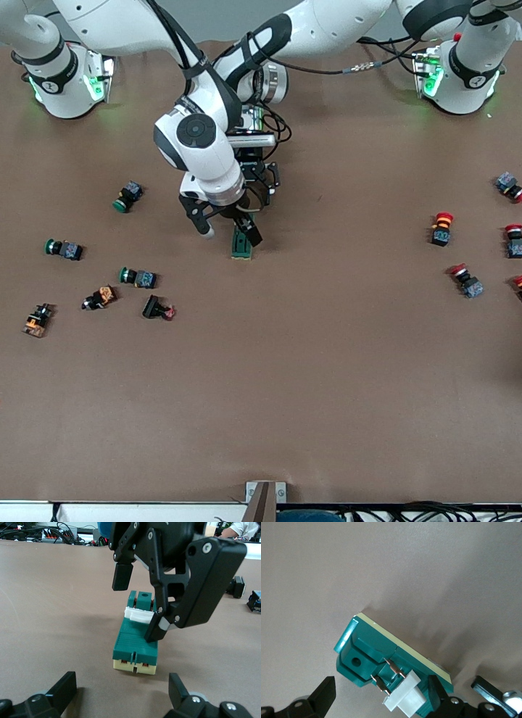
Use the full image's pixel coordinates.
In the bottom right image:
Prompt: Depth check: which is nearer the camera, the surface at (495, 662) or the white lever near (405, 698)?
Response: white lever near (405, 698)

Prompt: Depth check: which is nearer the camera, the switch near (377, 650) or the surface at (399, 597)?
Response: switch near (377, 650)

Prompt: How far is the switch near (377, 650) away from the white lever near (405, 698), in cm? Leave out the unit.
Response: 4.5

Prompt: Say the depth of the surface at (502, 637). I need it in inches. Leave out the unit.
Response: 6.0

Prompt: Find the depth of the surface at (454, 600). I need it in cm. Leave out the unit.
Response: 15.2

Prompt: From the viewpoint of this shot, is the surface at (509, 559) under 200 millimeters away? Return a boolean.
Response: True

